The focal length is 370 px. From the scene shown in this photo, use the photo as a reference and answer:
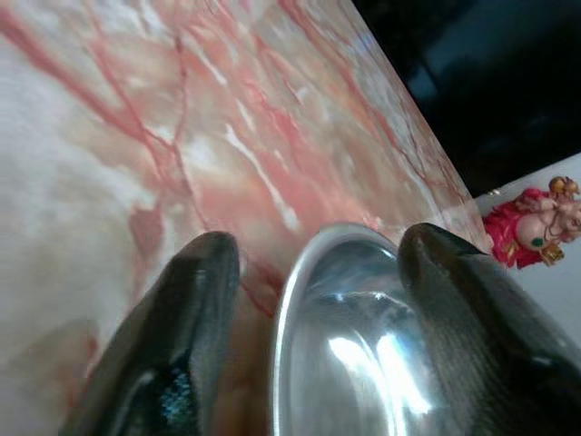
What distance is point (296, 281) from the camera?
136 millimetres

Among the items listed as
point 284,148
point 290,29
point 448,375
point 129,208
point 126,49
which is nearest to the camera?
point 448,375

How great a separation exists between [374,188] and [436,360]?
289mm

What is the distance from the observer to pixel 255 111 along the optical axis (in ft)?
0.808

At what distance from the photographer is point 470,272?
7.2cm

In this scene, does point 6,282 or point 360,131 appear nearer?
point 6,282

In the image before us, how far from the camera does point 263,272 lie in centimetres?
18.1

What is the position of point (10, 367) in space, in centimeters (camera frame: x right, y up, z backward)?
(-7.2, -3.8, -9.3)

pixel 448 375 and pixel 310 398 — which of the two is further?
pixel 310 398

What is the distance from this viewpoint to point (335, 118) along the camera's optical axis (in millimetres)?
360

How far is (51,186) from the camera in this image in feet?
0.400

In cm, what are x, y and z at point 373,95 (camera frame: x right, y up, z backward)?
(11.7, 17.8, -52.8)

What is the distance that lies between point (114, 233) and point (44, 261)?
2.5 cm

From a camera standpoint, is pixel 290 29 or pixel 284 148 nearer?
pixel 284 148

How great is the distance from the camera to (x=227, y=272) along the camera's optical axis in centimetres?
9.0

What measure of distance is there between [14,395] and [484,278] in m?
0.113

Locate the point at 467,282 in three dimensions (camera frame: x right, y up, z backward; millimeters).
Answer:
(34, -12, -71)

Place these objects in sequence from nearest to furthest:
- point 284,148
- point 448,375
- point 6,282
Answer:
point 448,375 < point 6,282 < point 284,148

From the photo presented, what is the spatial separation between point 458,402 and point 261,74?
0.260 metres

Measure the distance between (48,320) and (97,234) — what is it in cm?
3.3

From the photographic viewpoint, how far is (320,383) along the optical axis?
6.42 inches

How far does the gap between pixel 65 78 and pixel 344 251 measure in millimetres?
137

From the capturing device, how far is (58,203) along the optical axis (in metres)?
0.121
